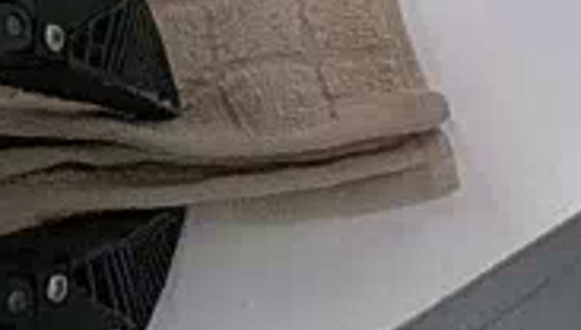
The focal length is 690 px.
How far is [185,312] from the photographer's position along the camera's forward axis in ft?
0.655

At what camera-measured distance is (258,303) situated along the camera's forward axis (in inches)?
7.96

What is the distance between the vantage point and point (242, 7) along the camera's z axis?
23.5 centimetres

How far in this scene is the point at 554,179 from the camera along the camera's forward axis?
0.228m

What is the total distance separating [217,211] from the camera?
0.213m

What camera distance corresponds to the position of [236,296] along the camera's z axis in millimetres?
202

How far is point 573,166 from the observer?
0.756 ft

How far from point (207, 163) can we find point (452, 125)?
8.5cm

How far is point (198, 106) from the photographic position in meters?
0.219

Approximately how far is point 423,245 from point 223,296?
0.204 ft

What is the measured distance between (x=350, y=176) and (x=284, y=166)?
20 millimetres

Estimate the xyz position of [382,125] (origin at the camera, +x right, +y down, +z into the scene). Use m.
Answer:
(0.029, -0.012, 0.210)

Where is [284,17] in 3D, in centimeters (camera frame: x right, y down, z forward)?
(-0.1, -4.9, 23.4)

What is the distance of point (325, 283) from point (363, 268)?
13mm

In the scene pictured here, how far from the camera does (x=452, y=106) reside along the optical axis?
23.6 cm

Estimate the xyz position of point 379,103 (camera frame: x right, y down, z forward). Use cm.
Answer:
(2.9, -2.0, 21.6)
